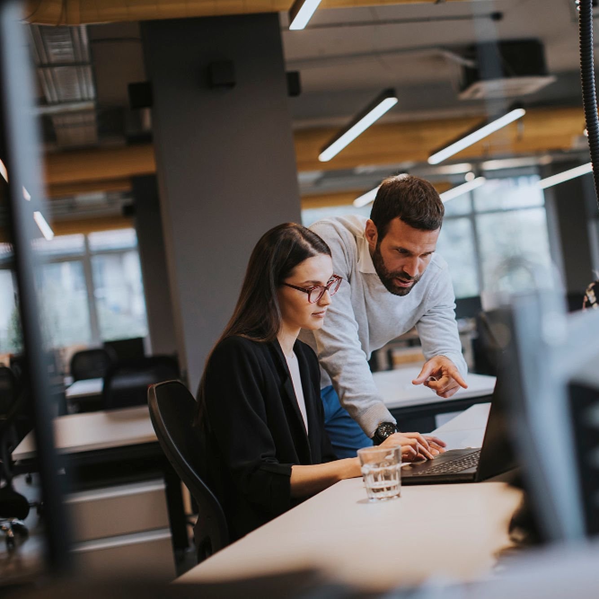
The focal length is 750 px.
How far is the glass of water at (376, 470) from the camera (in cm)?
138.0
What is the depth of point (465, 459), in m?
1.440
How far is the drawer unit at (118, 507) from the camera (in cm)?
277.7
